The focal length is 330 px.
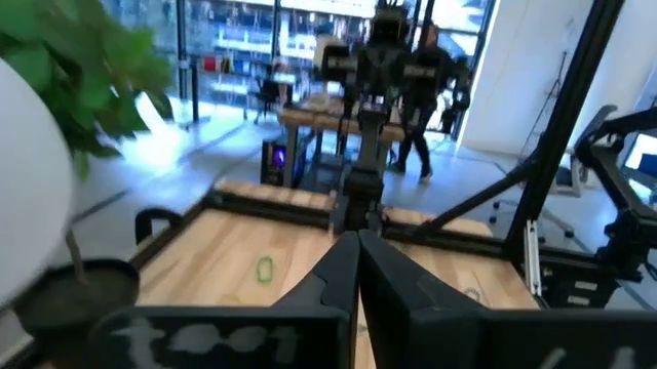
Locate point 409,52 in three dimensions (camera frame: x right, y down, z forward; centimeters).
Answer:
(12.1, -20.9, 51.3)

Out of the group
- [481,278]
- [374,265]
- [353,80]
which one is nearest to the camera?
[374,265]

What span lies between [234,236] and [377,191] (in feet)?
1.05

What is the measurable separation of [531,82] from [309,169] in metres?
3.21

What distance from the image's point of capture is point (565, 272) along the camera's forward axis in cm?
73.5

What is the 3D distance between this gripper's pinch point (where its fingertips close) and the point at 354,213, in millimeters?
651

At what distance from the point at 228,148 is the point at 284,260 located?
3.08m

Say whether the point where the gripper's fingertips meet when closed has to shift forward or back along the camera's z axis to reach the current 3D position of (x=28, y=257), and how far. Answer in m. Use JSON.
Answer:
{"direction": "forward", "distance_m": 0.064}

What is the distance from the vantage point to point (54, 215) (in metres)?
0.19

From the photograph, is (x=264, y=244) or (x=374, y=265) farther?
(x=264, y=244)

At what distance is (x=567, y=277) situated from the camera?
73.9 cm

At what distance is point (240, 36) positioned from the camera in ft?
13.46

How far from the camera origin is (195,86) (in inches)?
171.03

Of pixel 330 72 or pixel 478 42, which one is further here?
pixel 478 42

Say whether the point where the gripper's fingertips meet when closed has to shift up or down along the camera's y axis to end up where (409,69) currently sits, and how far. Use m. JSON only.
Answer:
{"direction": "up", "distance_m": 0.205}

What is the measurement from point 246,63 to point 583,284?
13.861ft

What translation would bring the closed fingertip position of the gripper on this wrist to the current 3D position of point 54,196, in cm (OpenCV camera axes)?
(-17.2, -1.4, 8.3)

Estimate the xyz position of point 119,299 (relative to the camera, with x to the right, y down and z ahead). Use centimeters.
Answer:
(-24.6, 13.1, 38.3)

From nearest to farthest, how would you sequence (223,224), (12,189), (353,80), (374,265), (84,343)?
(374,265)
(12,189)
(84,343)
(353,80)
(223,224)

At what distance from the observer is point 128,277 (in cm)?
42.6

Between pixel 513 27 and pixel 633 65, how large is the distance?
128.7 cm

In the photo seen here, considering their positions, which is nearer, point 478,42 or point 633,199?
point 633,199

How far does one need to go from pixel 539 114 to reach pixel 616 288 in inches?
166.94

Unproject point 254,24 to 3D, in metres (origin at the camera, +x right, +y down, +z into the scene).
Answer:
(-0.937, -2.000, 4.036)

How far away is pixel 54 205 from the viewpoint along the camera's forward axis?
0.631ft

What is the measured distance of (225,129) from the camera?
412.0 centimetres

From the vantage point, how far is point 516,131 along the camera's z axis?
4379 millimetres
